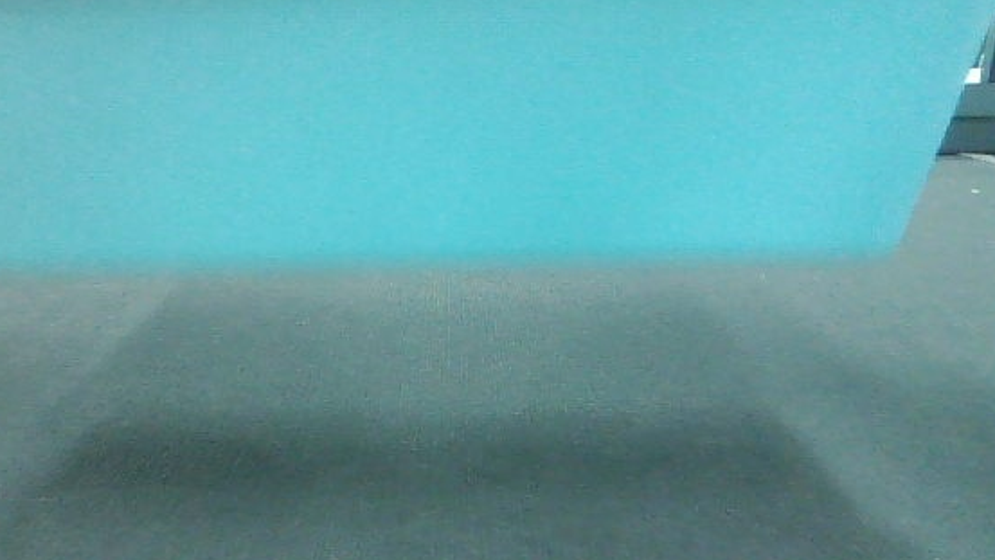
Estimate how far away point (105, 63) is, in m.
0.25
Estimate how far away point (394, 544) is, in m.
0.33
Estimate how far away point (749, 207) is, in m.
0.27
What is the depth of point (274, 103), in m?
0.25
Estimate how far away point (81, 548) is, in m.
0.34
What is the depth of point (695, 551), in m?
0.32
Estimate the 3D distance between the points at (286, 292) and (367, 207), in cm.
37.0
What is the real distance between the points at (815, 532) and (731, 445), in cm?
7.3
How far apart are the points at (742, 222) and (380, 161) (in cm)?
11.1
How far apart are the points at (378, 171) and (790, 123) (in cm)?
11.8
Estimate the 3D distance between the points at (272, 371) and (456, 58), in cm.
28.2
